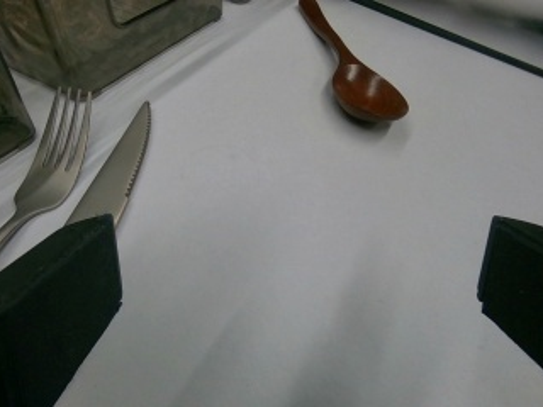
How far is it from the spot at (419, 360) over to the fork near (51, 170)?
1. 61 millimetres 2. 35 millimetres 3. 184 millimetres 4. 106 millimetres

3.

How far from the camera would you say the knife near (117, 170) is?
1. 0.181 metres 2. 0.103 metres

1.

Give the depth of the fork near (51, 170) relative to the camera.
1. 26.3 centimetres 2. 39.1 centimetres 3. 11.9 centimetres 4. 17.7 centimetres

4.

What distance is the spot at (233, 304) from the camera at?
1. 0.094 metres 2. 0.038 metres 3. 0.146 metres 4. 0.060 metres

3.

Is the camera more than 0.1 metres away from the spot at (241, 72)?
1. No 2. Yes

2.

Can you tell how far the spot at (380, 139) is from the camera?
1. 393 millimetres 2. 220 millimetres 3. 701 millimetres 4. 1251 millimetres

2.

